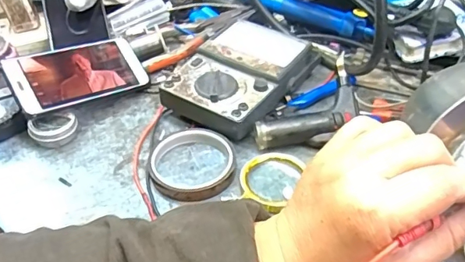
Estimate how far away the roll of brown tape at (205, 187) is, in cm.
49.4
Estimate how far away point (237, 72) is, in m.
0.552
